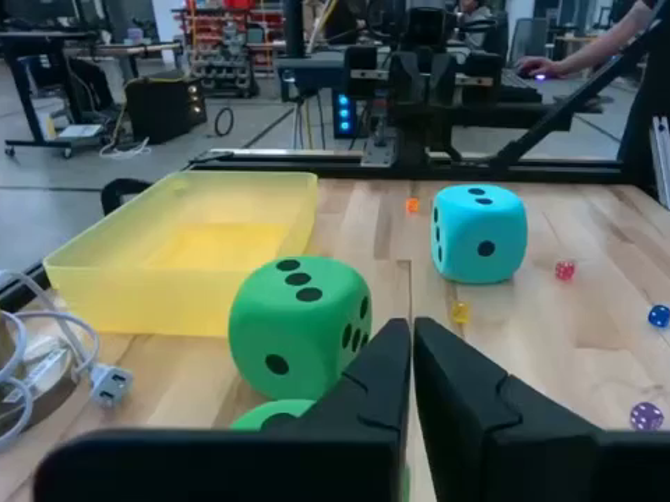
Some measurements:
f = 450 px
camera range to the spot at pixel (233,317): 0.290 meters
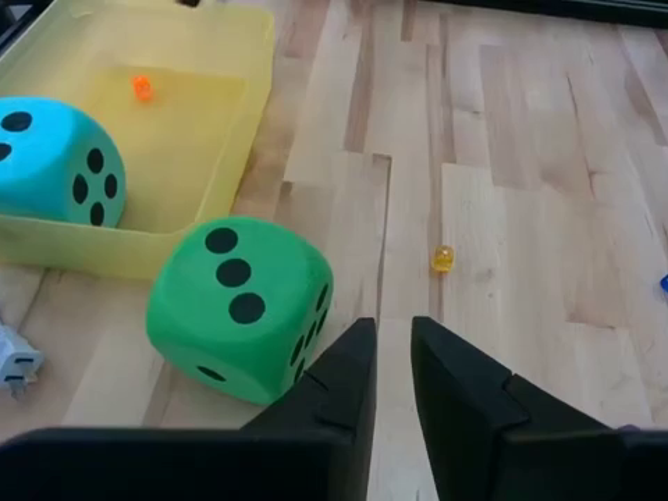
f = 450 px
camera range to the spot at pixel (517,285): 0.315 meters
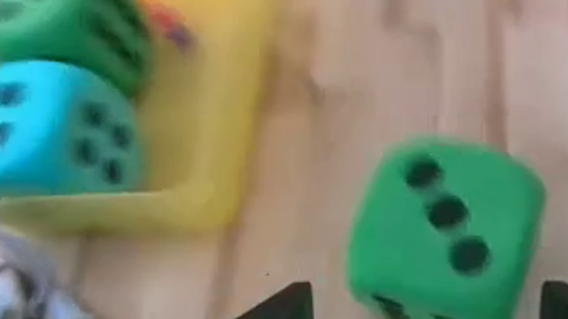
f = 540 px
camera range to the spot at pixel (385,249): 0.221 meters
